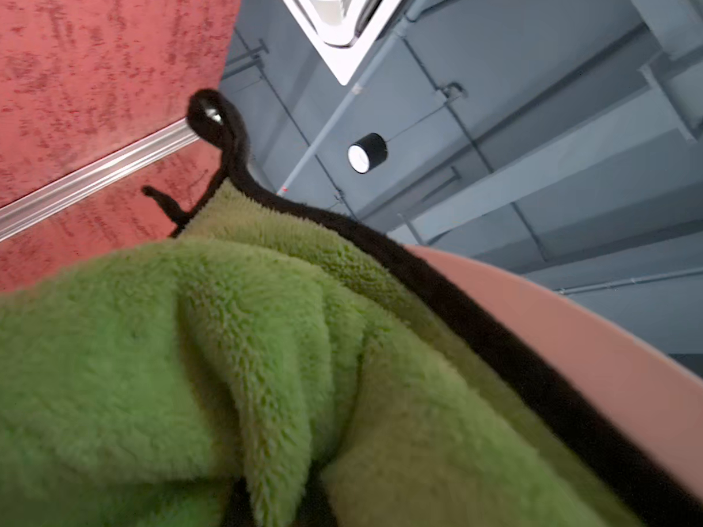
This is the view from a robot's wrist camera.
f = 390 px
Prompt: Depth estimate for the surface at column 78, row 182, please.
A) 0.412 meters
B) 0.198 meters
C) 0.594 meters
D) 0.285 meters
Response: C

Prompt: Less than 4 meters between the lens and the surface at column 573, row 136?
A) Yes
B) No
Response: A

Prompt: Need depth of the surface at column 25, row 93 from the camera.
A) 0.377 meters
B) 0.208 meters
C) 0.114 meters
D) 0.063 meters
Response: A

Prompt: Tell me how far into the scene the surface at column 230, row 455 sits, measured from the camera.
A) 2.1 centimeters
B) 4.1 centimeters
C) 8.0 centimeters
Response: C

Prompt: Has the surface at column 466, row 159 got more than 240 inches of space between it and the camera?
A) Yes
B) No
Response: B

